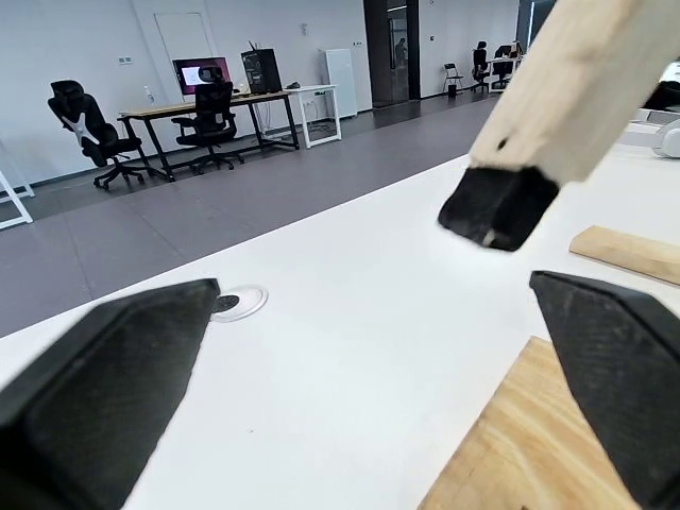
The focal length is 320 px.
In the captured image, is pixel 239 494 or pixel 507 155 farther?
pixel 239 494

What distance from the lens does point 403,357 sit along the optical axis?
0.268 meters

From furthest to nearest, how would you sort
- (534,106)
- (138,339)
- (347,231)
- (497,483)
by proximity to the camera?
(347,231), (497,483), (534,106), (138,339)

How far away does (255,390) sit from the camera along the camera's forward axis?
0.831 ft

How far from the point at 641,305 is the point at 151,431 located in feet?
0.331

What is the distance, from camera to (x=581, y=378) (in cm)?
7.4

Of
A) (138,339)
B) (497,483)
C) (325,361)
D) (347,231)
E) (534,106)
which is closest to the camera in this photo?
(138,339)

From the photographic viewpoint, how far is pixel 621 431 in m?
0.063

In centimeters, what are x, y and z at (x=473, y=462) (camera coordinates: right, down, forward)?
(5.9, 9.9, 16.7)

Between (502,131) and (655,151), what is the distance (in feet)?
2.334

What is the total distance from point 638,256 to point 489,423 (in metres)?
0.260

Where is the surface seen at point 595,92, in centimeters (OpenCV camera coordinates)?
(7.1, -5.4, 9.7)

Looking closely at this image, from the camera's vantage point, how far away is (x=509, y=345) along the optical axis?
268mm

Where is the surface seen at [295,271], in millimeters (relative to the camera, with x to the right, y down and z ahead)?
(-80, 0, 402)

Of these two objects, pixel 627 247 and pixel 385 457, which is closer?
pixel 385 457

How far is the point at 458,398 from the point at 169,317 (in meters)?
0.210

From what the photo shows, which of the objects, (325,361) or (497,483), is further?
(325,361)

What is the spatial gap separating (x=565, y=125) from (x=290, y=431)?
0.742ft

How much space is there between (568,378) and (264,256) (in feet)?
1.342

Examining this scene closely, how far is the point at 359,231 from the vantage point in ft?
1.601

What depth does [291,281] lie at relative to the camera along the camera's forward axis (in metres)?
0.386

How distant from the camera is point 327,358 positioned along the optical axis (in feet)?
0.900

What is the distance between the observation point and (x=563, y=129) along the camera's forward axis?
0.328 feet
